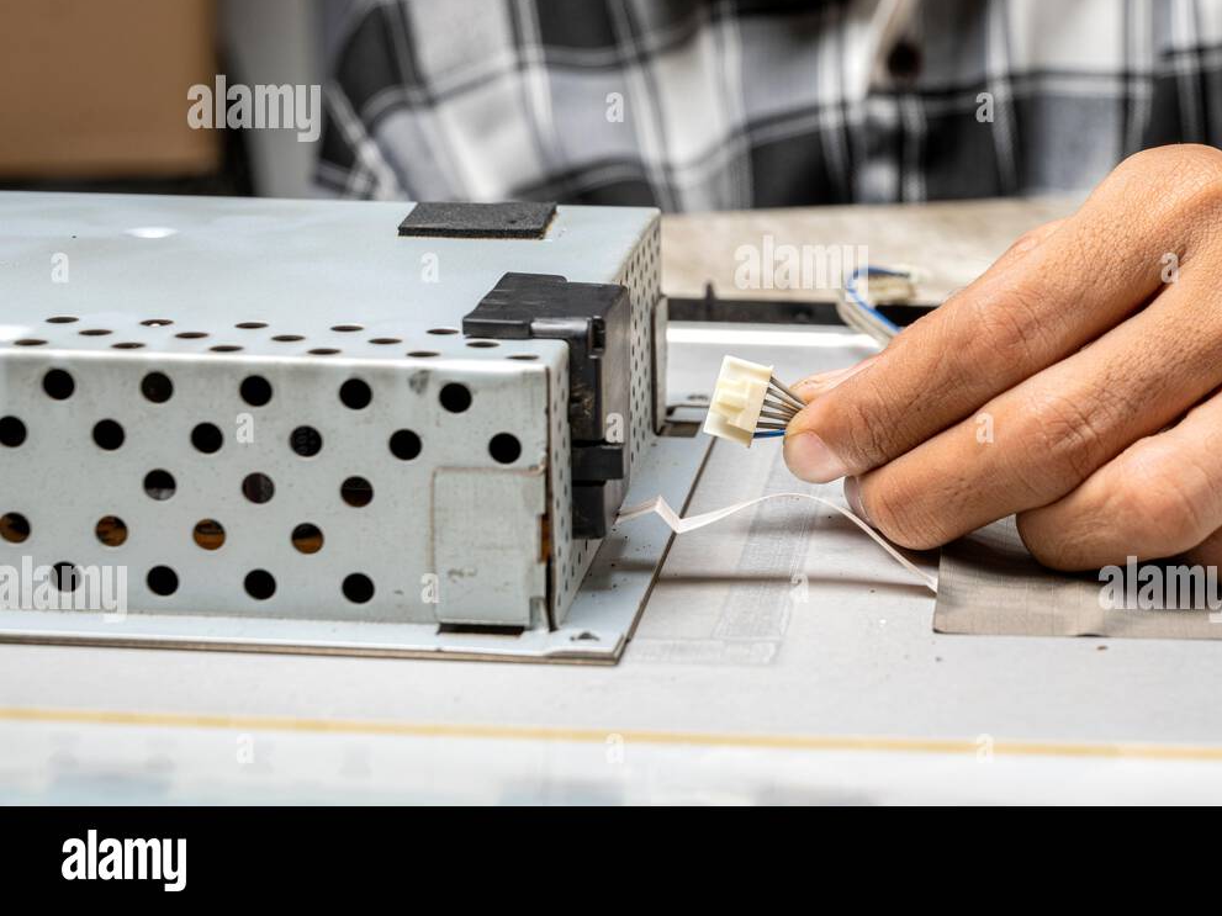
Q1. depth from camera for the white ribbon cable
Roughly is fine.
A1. About 50 cm from the camera.

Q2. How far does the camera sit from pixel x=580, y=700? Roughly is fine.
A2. 42 cm from the camera.

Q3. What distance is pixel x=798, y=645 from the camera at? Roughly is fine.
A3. Roughly 44 cm.

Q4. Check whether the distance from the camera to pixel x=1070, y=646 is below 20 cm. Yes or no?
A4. no

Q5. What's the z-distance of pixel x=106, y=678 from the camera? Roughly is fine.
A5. Pixel x=106, y=678 sits about 43 cm away.

